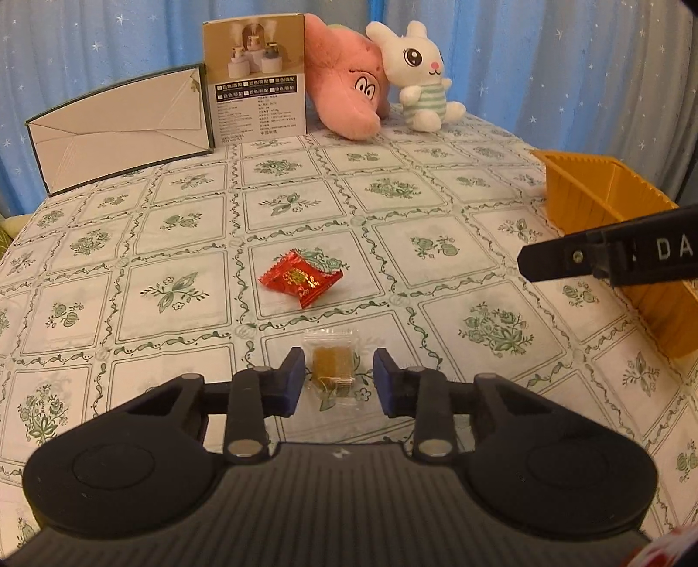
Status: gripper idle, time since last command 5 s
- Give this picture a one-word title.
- Tabletop
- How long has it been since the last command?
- 5 seconds
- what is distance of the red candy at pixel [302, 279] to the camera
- 197 mm
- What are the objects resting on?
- They are on a table covered with a white cloth that has a green plant pattern in squares.
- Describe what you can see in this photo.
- A black gripper reaches over a table toward a small clear packet with something amber-brown inside, with a shiny red wrapped item just beyond it. Two plush toys, a printed box and a white panel with a dark edge stand at the back in front of blue curtains. An orange-yellow plastic basket sits on the right, partly behind a black bar.
